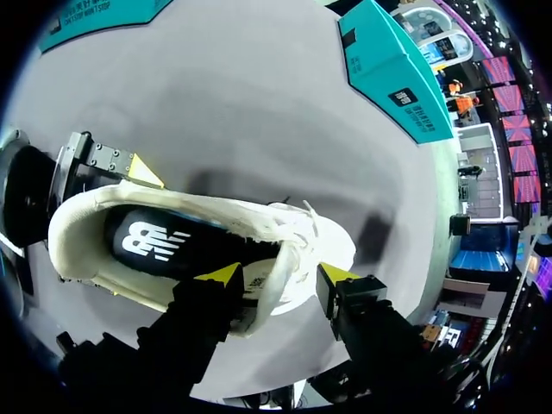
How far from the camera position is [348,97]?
29.3cm

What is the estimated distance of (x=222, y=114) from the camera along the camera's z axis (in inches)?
7.49

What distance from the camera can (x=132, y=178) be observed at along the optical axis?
0.114 meters

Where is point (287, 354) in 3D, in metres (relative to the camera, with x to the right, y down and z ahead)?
(0.013, 0.252, 0.215)

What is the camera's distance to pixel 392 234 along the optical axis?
0.339m

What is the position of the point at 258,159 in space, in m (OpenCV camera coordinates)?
(-0.025, -0.046, 0.209)

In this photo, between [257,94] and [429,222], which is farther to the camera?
[429,222]

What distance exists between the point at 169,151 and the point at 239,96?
0.356 feet

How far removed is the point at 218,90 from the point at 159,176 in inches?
4.82

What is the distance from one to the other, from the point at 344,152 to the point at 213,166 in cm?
20.0

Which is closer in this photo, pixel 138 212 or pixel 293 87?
pixel 138 212

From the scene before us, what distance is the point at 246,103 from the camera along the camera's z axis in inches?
8.01

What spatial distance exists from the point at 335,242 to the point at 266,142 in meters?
0.140

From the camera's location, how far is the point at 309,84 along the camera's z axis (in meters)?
0.251

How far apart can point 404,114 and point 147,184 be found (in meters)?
0.508

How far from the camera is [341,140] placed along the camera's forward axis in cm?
27.4

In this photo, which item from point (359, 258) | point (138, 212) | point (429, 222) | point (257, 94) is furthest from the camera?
point (429, 222)

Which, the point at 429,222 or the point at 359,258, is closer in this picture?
the point at 359,258

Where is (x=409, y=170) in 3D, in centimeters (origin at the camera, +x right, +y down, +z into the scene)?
(34.4, -7.5, 39.4)

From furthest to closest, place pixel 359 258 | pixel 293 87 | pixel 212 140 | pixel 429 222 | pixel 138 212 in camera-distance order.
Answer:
1. pixel 429 222
2. pixel 359 258
3. pixel 293 87
4. pixel 212 140
5. pixel 138 212

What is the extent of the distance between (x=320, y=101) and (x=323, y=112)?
2.1 cm

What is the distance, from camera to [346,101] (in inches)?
11.31

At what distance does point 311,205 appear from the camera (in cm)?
24.1
